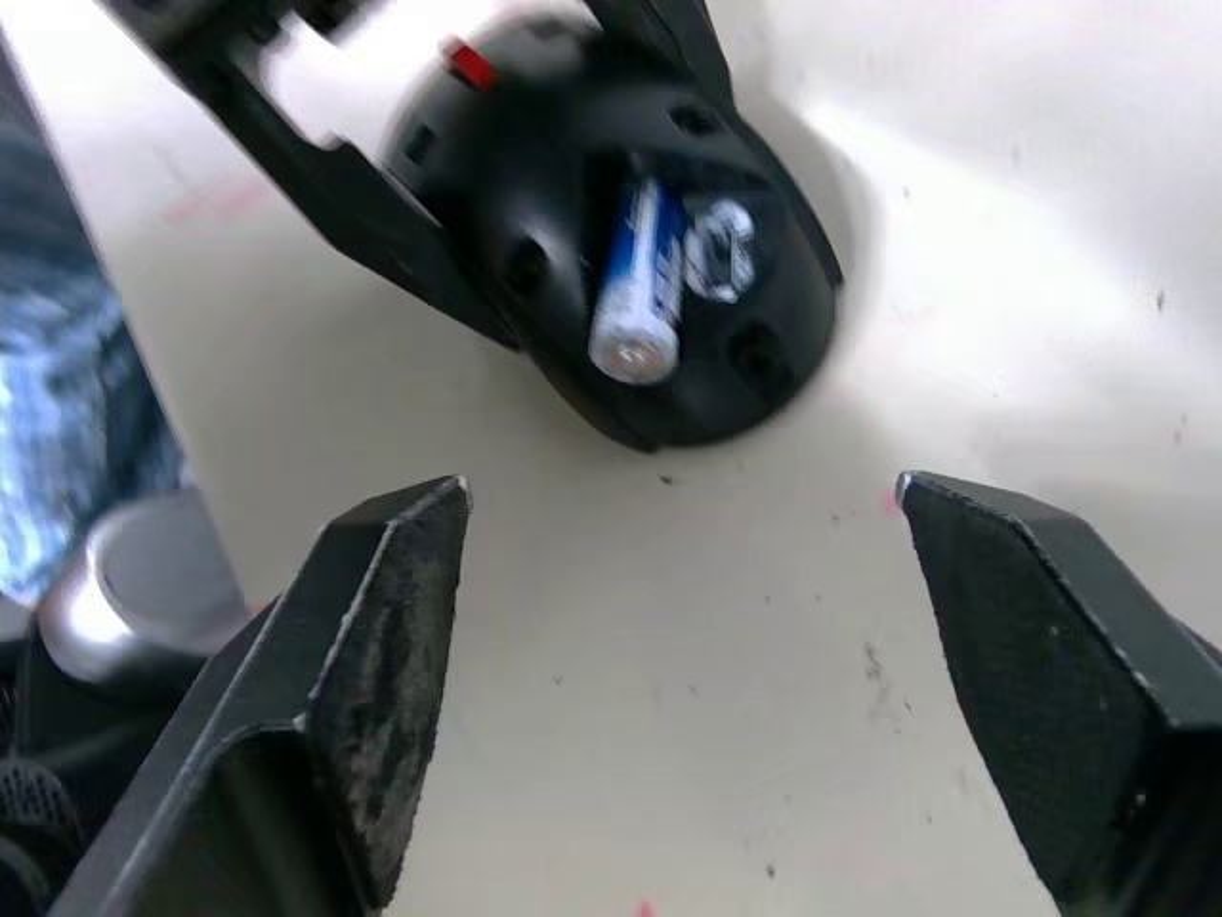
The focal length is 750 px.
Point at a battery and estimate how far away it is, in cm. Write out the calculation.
Pixel: (636, 287)
Opposite edges: (631, 385), (644, 179)
Size in the image = sqrt((644 - 631)^2 + (385 - 179)^2) = 206 px
Actual size: about 3.7 cm
Depth = focal length * actual size / size in the image = 750 * 3.7 / 206 = 13.5 cm
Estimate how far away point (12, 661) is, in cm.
30.9
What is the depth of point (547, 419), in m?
0.159
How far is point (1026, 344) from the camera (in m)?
0.132
